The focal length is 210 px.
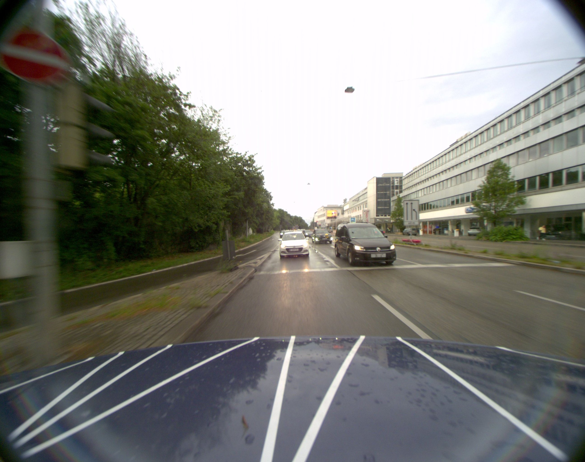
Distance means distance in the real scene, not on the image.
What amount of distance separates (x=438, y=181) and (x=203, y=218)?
45.4 meters

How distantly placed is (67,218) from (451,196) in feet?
158

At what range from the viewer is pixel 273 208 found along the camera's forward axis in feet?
186

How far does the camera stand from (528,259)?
803cm

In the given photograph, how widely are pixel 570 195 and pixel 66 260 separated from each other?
37575 millimetres

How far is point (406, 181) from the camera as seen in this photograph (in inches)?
2619

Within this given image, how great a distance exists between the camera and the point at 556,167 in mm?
20684

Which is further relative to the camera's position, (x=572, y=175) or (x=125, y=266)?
(x=572, y=175)

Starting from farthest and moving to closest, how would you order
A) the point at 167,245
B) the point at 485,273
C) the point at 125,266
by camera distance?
1. the point at 167,245
2. the point at 125,266
3. the point at 485,273

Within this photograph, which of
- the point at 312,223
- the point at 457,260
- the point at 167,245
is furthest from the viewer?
the point at 312,223

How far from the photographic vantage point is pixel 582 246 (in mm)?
15863

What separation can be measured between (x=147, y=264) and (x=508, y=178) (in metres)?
36.0

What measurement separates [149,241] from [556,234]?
126 feet

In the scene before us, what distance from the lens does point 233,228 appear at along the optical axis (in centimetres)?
3225

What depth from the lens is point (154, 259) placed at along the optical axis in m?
13.3

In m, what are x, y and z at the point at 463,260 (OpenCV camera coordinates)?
(7.79, 1.24, 9.43)

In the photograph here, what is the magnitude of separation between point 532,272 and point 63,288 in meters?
16.3

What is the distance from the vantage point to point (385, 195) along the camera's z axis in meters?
68.7

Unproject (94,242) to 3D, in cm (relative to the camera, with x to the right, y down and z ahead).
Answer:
(-918, 42, 944)

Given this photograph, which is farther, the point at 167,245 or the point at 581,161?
the point at 581,161

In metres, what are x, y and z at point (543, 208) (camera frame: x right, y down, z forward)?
(26.74, -2.66, 22.01)

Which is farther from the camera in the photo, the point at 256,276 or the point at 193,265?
the point at 193,265

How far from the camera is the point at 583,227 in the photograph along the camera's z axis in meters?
21.4
